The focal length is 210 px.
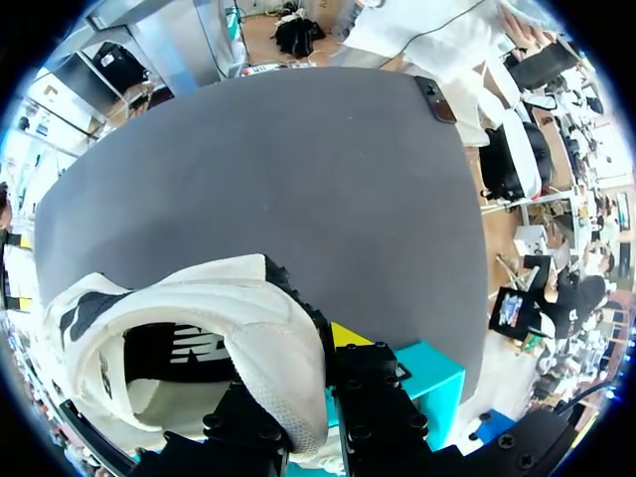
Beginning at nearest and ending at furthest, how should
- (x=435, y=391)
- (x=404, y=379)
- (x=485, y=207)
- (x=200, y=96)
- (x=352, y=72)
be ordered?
1. (x=404, y=379)
2. (x=435, y=391)
3. (x=200, y=96)
4. (x=352, y=72)
5. (x=485, y=207)

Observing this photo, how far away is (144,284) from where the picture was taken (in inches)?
12.39

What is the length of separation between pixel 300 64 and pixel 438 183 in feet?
4.674

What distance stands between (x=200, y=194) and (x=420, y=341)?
1.721 feet

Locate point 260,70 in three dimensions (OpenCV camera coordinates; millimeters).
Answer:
(-258, -812, 709)

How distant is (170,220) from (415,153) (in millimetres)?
509

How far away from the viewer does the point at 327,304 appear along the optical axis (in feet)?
1.157

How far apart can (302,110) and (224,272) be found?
37.6 cm

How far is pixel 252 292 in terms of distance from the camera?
0.089 m

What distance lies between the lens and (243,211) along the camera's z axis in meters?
0.342

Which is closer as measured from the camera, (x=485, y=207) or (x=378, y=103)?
(x=378, y=103)

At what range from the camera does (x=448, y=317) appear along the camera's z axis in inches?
14.96

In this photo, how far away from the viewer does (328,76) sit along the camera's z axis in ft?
1.197

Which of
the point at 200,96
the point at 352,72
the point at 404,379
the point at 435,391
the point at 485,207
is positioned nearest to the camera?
the point at 404,379

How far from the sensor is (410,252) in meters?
0.372

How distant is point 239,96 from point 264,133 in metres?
0.122

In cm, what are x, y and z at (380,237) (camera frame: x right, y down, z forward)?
(11.5, -1.2, 36.6)

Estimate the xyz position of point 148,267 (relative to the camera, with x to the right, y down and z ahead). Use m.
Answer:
(-0.331, 0.048, 0.317)

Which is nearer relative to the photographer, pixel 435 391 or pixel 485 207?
pixel 435 391

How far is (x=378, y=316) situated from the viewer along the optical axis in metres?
0.362

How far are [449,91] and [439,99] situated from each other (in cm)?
72.1

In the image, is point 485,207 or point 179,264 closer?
point 179,264

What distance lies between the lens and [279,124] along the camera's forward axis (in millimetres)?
351
